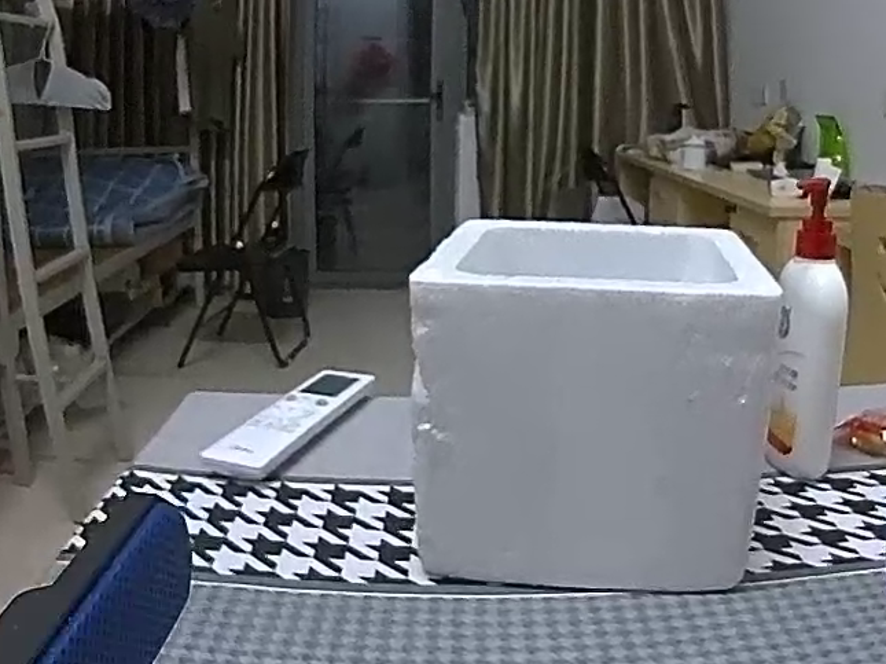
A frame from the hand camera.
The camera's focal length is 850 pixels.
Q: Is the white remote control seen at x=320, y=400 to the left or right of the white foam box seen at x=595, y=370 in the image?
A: Left.
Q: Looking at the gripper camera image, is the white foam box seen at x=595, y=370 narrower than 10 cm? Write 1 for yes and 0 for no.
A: 0
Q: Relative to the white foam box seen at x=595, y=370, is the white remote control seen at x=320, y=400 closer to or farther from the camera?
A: Farther.
